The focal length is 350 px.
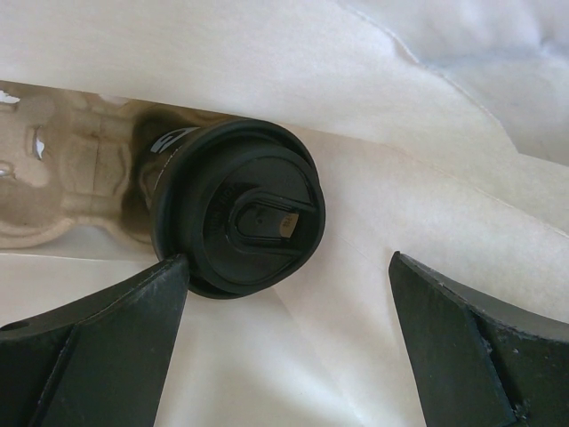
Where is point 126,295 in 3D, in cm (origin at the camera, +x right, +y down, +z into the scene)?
(-4.6, 2.1, 9.7)

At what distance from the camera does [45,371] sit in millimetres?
64

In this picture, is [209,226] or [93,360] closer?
[93,360]

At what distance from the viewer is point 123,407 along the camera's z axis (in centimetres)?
9.3

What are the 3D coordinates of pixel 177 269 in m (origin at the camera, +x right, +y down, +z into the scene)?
(-0.044, 0.019, 0.135)

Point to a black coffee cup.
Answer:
(236, 223)

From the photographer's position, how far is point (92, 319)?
8.0 centimetres

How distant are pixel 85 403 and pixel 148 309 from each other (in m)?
0.035

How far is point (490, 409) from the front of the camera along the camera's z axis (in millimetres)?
76

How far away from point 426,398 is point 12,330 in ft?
0.372

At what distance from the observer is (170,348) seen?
129 mm

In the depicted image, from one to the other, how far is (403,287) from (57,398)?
110 mm

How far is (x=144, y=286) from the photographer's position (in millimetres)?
107

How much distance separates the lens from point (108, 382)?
0.086 meters

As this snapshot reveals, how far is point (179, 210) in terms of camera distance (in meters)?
0.130

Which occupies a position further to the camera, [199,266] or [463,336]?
[199,266]

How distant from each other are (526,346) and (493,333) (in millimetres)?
11

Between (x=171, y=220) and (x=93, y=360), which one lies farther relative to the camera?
(x=171, y=220)
